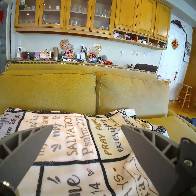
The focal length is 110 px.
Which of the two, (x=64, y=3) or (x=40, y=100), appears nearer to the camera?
(x=40, y=100)

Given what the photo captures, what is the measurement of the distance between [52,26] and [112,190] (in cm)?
207.9

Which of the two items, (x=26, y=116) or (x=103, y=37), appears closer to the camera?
(x=26, y=116)

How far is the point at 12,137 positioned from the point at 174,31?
359.9cm

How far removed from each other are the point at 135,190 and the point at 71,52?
7.313ft

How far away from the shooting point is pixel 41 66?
0.741m

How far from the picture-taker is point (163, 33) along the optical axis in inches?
81.68

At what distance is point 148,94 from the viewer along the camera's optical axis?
30.33 inches

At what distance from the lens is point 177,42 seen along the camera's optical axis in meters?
2.568

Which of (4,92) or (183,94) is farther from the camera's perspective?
(183,94)

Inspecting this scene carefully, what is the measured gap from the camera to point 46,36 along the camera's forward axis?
70.54 inches

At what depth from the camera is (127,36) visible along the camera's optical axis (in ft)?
6.453

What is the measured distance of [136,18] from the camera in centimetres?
182.5

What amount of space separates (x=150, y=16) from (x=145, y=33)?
36.7cm

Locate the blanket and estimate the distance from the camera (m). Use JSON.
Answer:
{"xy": [75, 147], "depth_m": 0.333}

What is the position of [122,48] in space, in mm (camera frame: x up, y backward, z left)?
(1103, -2304, -562)

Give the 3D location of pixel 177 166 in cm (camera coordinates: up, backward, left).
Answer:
(-3.9, -5.1, -4.6)

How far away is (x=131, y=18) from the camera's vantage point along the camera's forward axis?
181.3cm
